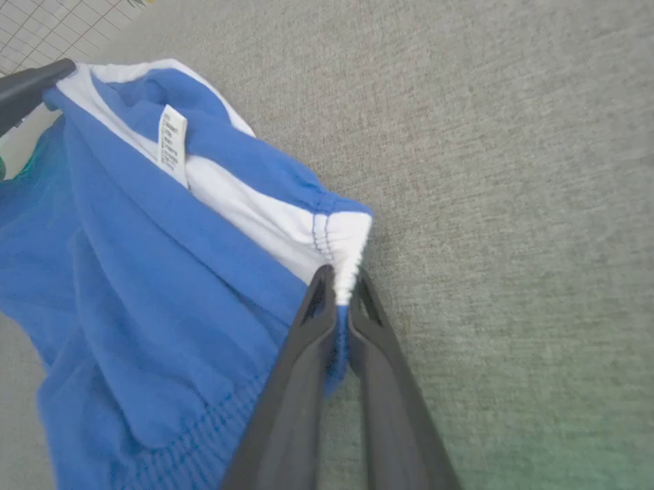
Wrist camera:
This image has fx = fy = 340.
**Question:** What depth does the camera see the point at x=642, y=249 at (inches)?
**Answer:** ~3.0 inches

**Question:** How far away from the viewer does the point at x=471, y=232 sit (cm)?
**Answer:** ~9.5 centimeters

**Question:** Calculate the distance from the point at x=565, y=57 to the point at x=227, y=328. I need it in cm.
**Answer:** ~13.2 centimeters

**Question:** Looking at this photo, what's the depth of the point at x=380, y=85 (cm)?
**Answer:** ~12.1 centimeters

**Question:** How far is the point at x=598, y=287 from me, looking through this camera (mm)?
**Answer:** ~79 millimeters

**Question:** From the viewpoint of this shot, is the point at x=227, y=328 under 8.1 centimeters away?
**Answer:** no

